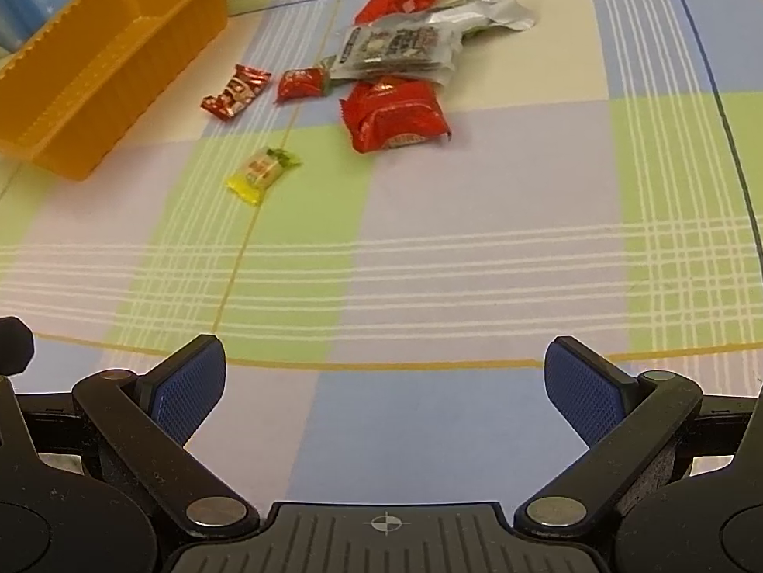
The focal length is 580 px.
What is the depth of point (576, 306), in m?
0.267
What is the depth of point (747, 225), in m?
0.263
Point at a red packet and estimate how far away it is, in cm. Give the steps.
Location: (397, 124)
Edges: (343, 120), (439, 103)
Size in pixels = √((439 - 343)² + (120 - 103)²) = 97 px
Real size ≈ 6.0 cm
Distance = focal length × real size / size in pixels = 580 × 6.0 / 97 = 35.9 cm
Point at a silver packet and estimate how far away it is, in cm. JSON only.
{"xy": [411, 46], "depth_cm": 37.6}
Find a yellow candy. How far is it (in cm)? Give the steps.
Location: (261, 175)
Edges: (238, 196), (285, 150)
Size in pixels = √((285 - 238)² + (196 - 150)²) = 66 px
Real size ≈ 4.4 cm
Distance = focal length × real size / size in pixels = 580 × 4.4 / 66 = 38.7 cm
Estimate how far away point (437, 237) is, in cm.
31.5
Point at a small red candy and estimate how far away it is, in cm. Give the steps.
Location: (302, 84)
Edges: (276, 88), (328, 80)
Size in pixels = √((328 - 276)² + (88 - 80)²) = 53 px
Real size ≈ 3.9 cm
Distance = focal length × real size / size in pixels = 580 × 3.9 / 53 = 42.7 cm
